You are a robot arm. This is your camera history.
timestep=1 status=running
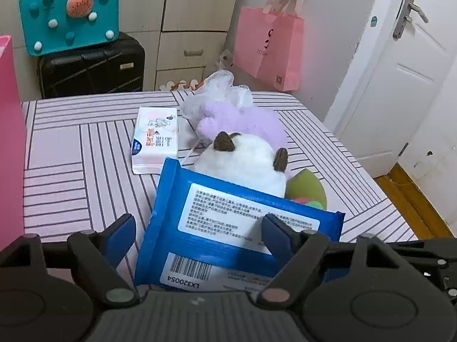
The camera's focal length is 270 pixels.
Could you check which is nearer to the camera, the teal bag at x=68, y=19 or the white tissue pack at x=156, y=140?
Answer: white tissue pack
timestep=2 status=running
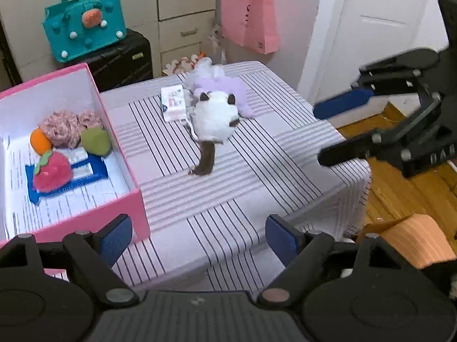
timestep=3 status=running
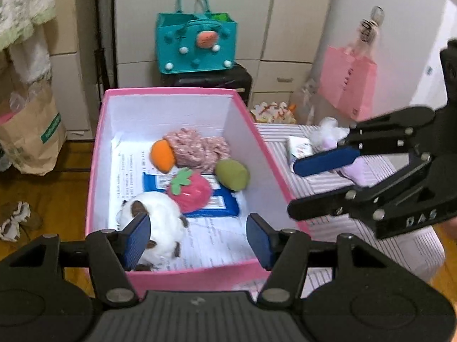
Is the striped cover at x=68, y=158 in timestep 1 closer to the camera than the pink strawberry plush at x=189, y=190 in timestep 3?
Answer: yes
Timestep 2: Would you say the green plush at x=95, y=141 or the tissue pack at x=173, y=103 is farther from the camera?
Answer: tissue pack
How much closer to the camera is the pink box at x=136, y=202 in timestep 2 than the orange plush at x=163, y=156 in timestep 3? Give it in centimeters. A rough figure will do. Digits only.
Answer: 15
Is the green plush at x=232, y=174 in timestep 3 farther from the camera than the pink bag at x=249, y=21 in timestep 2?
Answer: no
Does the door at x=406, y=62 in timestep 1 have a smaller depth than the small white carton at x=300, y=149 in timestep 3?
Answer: no
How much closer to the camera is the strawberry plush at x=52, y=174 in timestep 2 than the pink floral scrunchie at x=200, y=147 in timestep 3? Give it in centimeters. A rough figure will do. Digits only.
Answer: 7
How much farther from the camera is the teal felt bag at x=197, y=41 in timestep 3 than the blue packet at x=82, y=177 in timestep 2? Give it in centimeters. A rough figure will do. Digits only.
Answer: 51
